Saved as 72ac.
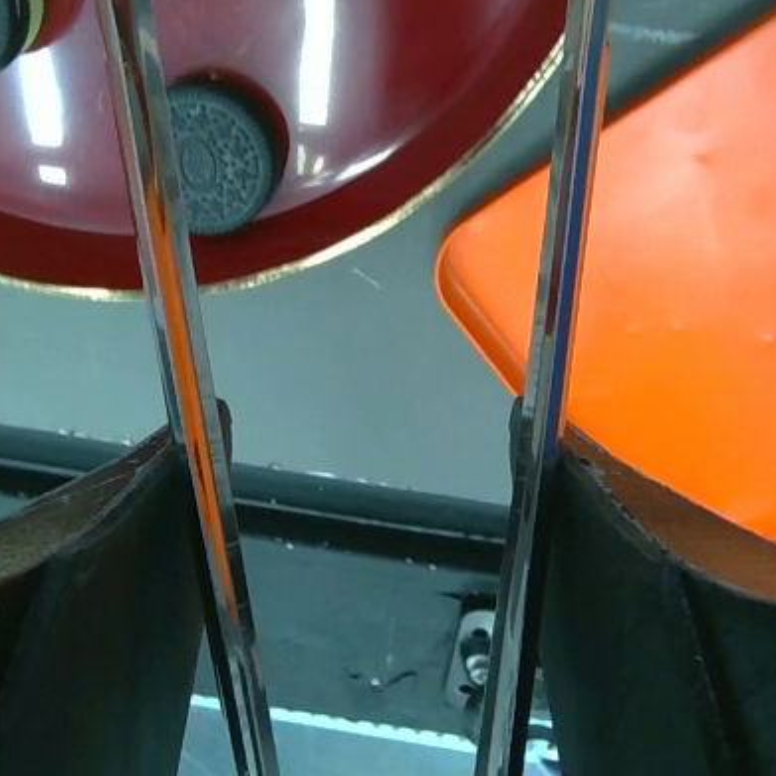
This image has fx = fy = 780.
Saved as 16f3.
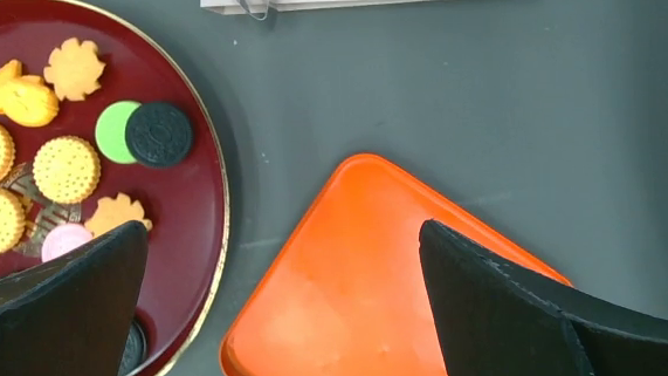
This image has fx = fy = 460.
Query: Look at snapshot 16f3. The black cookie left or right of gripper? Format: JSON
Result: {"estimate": "left"}
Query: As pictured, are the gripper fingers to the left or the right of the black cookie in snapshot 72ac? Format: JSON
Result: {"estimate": "right"}
